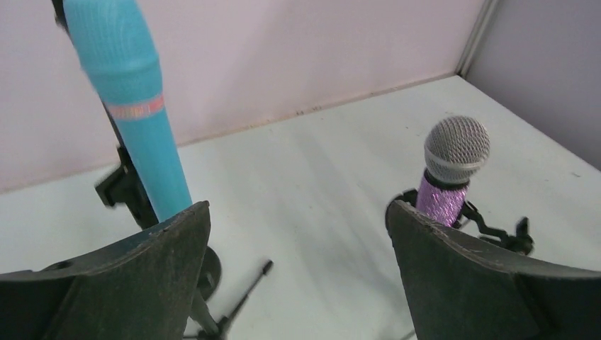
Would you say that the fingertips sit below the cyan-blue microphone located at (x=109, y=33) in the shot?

yes

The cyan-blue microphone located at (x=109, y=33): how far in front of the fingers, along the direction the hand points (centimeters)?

8.7 cm

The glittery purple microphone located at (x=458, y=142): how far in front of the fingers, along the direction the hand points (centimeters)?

9.1 cm

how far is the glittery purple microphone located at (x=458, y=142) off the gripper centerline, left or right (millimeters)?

right: 126 mm

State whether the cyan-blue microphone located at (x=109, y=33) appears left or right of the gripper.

left

